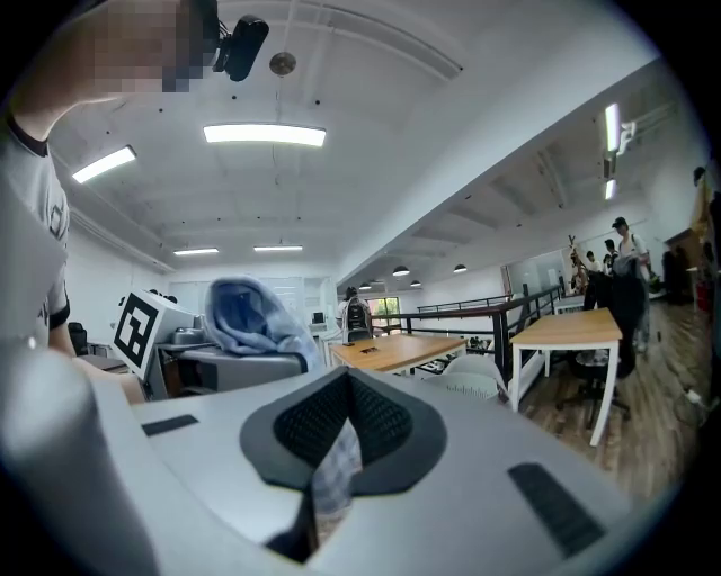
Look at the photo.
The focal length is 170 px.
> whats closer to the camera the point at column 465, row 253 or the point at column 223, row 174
The point at column 223, row 174
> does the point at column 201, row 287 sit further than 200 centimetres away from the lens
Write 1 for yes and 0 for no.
1
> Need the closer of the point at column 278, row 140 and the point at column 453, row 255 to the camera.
The point at column 278, row 140
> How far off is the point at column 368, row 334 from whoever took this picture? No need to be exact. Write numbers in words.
Two hundred five centimetres
